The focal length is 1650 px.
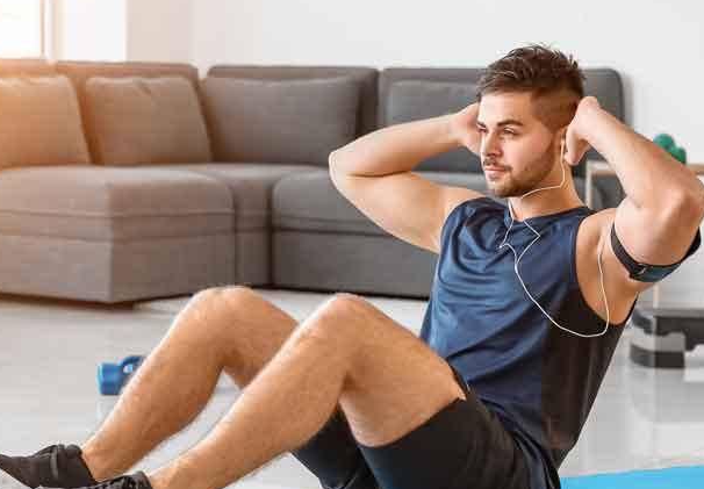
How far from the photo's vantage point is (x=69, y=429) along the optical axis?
12.8 feet

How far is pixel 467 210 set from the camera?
288cm

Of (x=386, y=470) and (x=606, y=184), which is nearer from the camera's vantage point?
(x=386, y=470)

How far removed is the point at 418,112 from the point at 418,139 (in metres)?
4.20

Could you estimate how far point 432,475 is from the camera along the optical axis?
2.54 metres

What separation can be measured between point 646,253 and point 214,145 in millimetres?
5282

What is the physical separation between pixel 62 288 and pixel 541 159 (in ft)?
12.6

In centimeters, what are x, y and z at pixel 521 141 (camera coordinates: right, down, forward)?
(28, -17, 270)

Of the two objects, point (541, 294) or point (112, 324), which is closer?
point (541, 294)

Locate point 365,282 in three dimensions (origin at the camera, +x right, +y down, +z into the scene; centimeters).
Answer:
(5, 16, 671)

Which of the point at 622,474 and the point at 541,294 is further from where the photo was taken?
the point at 622,474

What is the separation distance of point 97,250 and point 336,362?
3.86 metres

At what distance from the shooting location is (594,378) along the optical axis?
2.72 m

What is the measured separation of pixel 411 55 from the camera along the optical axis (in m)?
7.64

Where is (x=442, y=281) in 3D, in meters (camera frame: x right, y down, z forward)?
(0.15, 0.06, 2.80)

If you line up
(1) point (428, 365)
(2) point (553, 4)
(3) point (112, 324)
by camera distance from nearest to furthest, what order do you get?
(1) point (428, 365)
(3) point (112, 324)
(2) point (553, 4)

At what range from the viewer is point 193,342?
2612 millimetres

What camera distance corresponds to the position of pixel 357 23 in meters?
7.78

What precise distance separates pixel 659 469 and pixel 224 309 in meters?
1.26

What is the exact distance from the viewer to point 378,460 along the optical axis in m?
2.51

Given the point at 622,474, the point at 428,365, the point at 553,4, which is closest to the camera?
the point at 428,365

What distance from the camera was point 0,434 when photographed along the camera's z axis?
12.5ft

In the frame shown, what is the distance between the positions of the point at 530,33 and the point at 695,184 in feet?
15.9
